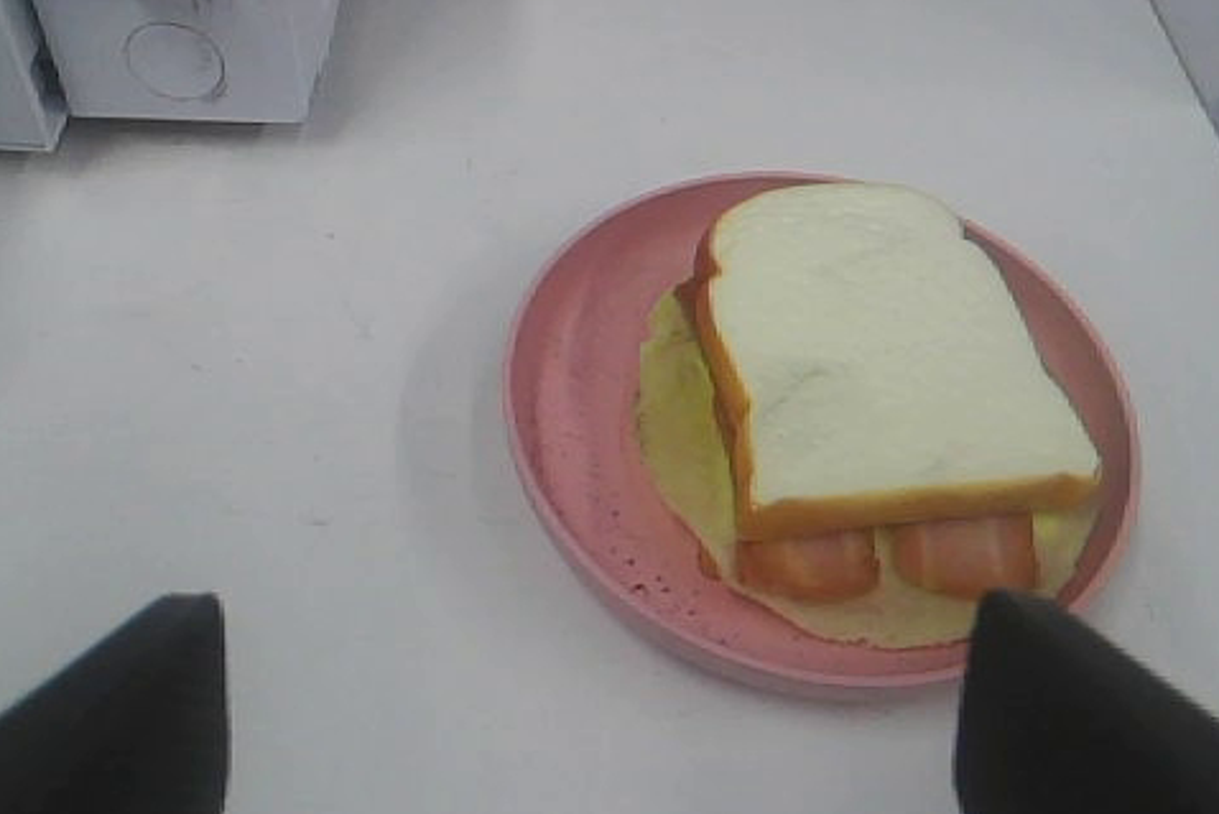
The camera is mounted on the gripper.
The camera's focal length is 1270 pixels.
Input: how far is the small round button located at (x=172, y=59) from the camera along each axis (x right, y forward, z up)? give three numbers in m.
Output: (-0.163, 0.488, 0.113)
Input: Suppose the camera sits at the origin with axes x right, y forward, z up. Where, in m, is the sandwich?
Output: (0.079, 0.376, -0.028)
